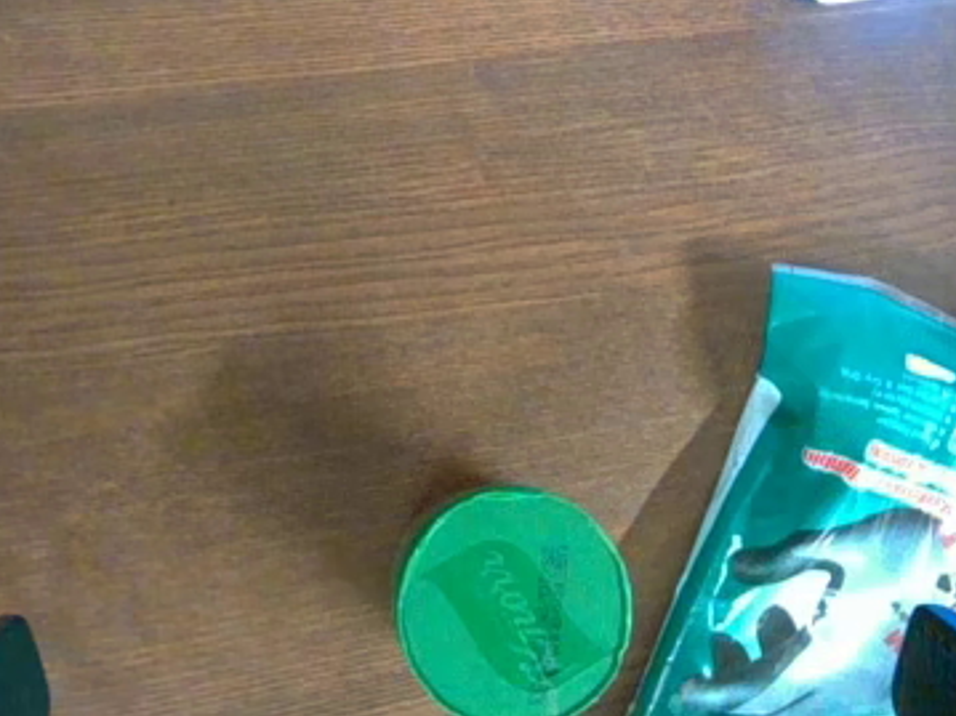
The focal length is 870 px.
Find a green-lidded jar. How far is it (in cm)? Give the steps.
Position in the image: (512, 570)
Edges: (398, 610), (629, 610)
Span in pixels = 629 - 398 = 231 px
Real span ≈ 6.5 cm
Depth = focal length · real span / span in pixels = 870 · 6.5 / 231 = 24.5 cm
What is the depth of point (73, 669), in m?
0.300
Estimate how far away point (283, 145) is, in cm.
34.0
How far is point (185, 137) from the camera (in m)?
0.337
